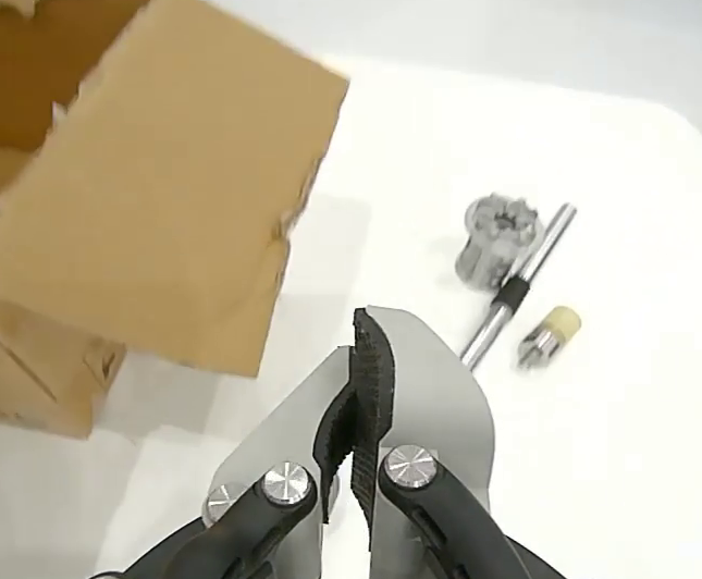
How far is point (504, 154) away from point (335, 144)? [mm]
roughly 159 mm

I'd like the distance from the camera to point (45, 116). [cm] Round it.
Looks like 41 cm.

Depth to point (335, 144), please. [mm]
Looks like 492 mm.

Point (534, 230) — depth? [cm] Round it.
38 cm from the camera.

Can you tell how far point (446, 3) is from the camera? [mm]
About 1903 mm from the camera.

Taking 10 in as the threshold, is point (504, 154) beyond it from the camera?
Yes.

